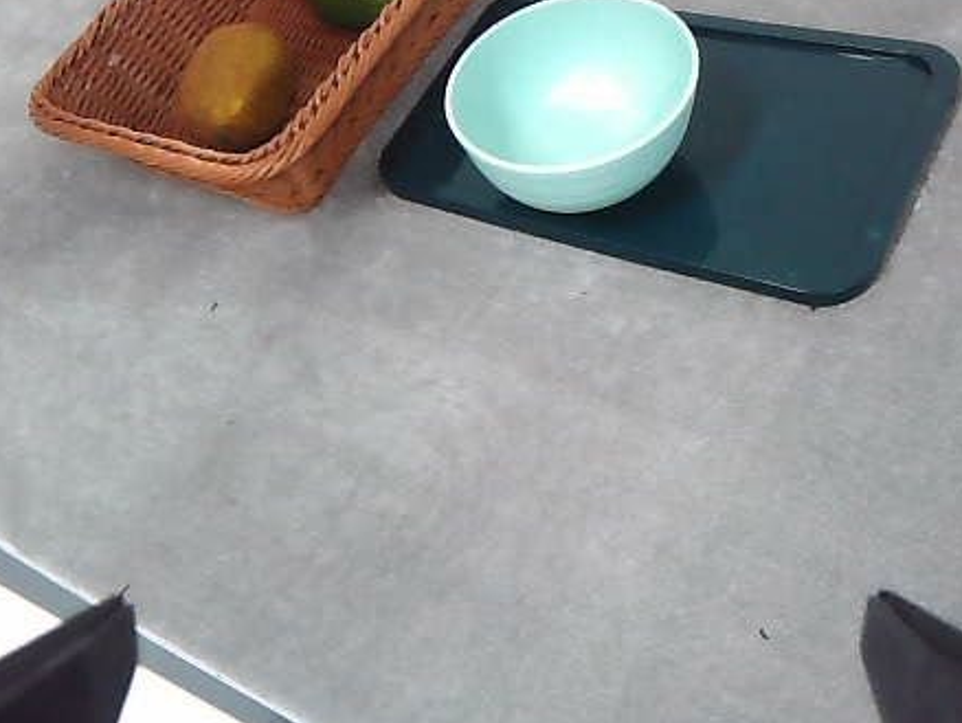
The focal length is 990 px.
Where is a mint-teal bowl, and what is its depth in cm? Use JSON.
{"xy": [569, 97], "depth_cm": 51.5}
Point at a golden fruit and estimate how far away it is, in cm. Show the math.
Position in the image: (236, 80)
Edges: (183, 71), (292, 98)
Span in pixels = sqrt((292 - 183)^2 + (98 - 71)^2) = 112 px
Actual span: about 6.1 cm
Depth = focal length * actual span / span in pixels = 990 * 6.1 / 112 = 53.9 cm
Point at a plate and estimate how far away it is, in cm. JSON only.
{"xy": [811, 152], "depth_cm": 47.7}
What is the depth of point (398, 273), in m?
0.505
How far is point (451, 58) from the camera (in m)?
0.583
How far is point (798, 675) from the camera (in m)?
0.355
